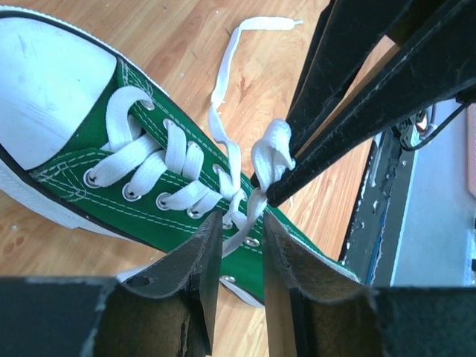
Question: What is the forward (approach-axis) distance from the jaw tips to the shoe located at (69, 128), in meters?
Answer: 0.023 meters.

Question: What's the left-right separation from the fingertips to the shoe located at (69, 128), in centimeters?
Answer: 7.4 centimeters left to line up with the shoe located at (69, 128).

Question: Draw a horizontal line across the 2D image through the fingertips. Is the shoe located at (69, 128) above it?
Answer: Yes.

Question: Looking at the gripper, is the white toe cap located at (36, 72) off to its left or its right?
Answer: Left, as far as I can tell.

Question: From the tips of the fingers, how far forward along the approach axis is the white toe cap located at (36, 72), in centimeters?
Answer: The white toe cap located at (36, 72) is 3.6 centimeters ahead.

